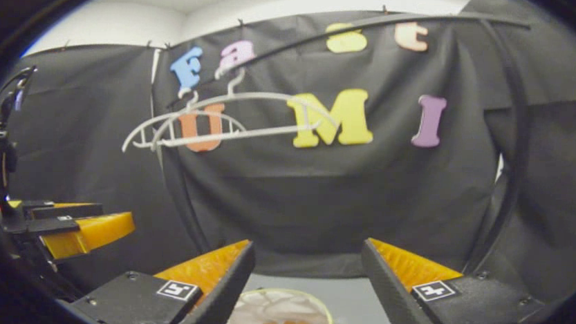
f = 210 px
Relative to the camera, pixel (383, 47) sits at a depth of 27.4 inches.
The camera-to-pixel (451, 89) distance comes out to 25.6 inches.
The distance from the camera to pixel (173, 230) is 35.3 inches.
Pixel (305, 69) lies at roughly 32.8 inches from the camera.
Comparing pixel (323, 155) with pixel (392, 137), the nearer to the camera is pixel (392, 137).
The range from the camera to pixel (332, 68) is 31.2 inches.
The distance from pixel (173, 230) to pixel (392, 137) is 45.4 inches.
